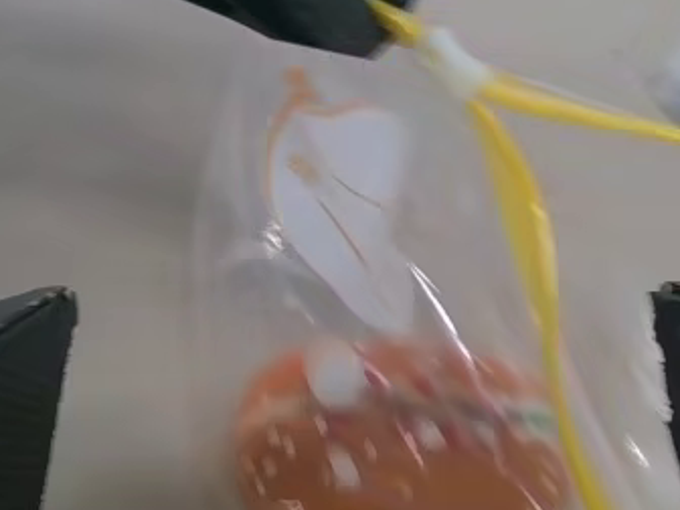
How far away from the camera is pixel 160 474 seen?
0.167 metres

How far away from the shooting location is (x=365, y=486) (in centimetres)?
17.5

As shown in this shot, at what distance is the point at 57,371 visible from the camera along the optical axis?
0.299 ft

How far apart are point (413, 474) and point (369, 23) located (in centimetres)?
10.1

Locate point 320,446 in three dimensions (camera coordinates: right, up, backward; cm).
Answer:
(-0.4, -4.2, -17.5)

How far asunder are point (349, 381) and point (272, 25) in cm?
9.0

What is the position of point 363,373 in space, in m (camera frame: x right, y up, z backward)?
(0.005, -0.028, -0.192)

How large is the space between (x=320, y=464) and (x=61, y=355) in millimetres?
91

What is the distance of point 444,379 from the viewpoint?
203 millimetres

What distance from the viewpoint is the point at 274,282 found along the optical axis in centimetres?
21.5

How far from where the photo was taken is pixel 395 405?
190 millimetres

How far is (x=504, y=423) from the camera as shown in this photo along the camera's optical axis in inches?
7.90

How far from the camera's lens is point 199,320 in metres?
0.196

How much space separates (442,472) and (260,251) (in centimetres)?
7.6

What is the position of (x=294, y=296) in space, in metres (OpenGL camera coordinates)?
(-0.012, -0.011, -0.215)

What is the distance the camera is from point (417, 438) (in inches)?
7.34
